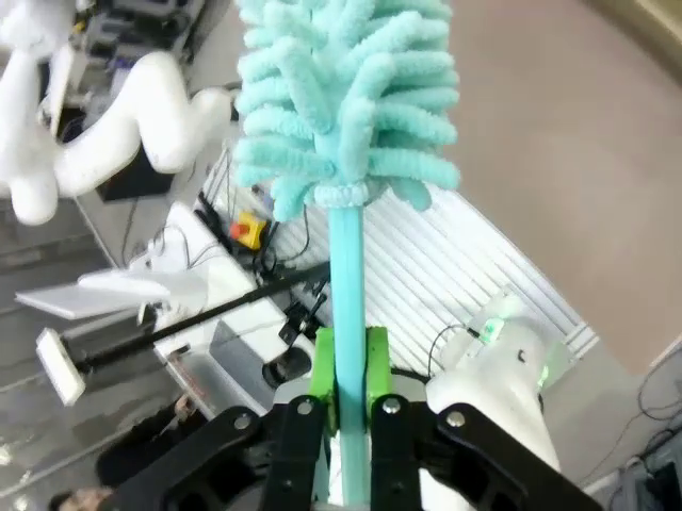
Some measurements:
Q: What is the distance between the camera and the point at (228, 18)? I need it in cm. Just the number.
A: 186.4
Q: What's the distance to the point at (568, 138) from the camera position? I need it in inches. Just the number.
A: 20.2
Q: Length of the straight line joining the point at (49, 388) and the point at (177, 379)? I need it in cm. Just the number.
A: 209.9
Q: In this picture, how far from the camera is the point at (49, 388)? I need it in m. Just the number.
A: 2.109
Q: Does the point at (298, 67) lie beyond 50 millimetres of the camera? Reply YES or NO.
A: YES
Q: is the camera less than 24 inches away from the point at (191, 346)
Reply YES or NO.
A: NO
